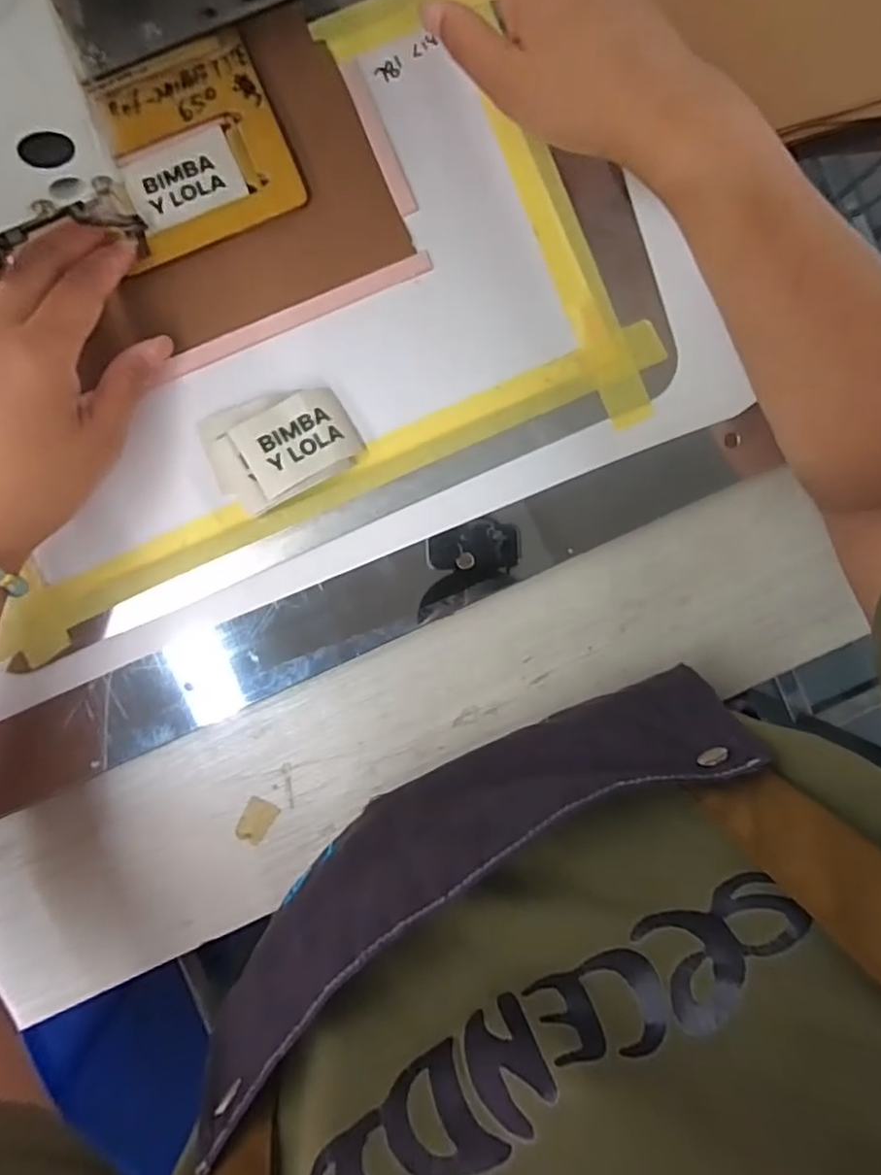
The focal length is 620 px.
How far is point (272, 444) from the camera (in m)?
0.310
